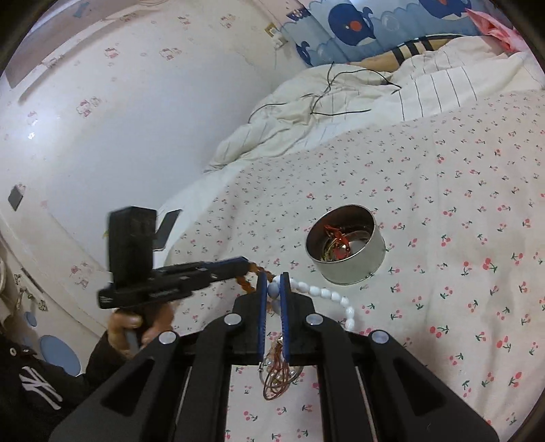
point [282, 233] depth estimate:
0.405 metres.
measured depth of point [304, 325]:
0.077 metres.
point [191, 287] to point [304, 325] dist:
0.137 metres.
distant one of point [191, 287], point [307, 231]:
Point [307, 231].
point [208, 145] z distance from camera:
0.858 metres.
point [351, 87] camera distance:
0.668 metres.
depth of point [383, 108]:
0.446 metres.
